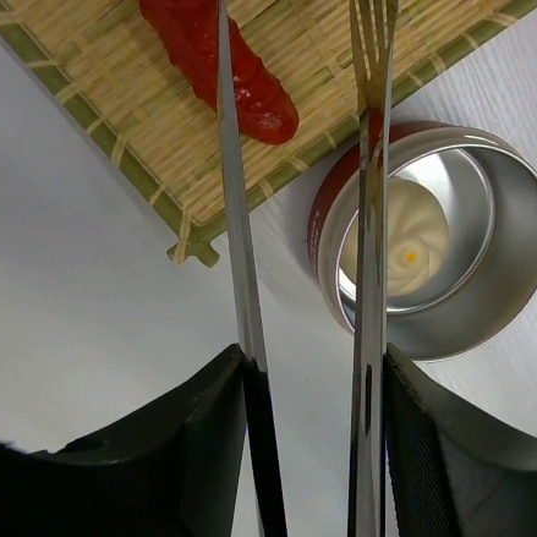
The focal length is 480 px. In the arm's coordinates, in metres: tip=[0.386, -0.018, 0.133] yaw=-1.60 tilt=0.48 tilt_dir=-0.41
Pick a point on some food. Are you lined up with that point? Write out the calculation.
Food: at (184, 23)
Going straight down, the gripper lands at: (271, 240)
Gap right in the picture ≈ -0.033 m
Gap up in the picture ≈ 0.098 m
Picture right, in the arm's axes = (cos(yaw), sin(yaw)) = (cos(-1.60), sin(-1.60)) = (-0.029, -1.000)
Picture up, in the arm's axes = (-sin(yaw), cos(yaw)) = (1.000, -0.029)
Move = gap right × picture right + gap up × picture up = -0.033 × (-0.029, -1.000) + 0.098 × (1.000, -0.029) = (0.099, 0.030) m
Target = tip + move = (0.386, -0.018) + (0.099, 0.030) = (0.485, 0.012) m
Length of the move = √(0.099² + 0.030²) = 0.103 m
Lined up (within 0.02 m)? 0.103 ≥ 0.02, so no
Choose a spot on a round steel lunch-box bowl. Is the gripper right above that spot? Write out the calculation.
Round steel lunch-box bowl: at (493, 198)
Going straight down, the gripper lands at: (271, 240)
Gap right in the picture ≈ 0.120 m
Gap up in the picture ≈ 0.018 m
Picture right, in the arm's axes = (cos(yaw), sin(yaw)) = (cos(-1.60), sin(-1.60)) = (-0.029, -1.000)
Picture up, in the arm's axes = (-sin(yaw), cos(yaw)) = (1.000, -0.029)
Move = gap right × picture right + gap up × picture up = 0.120 × (-0.029, -1.000) + 0.018 × (1.000, -0.029) = (0.015, -0.121) m
Target = tip + move = (0.386, -0.018) + (0.015, -0.121) = (0.401, -0.139) m
Length of the move = √(0.015² + (-0.121)²) = 0.122 m
Lined up (within 0.02 m)? 0.122 ≥ 0.02, so no
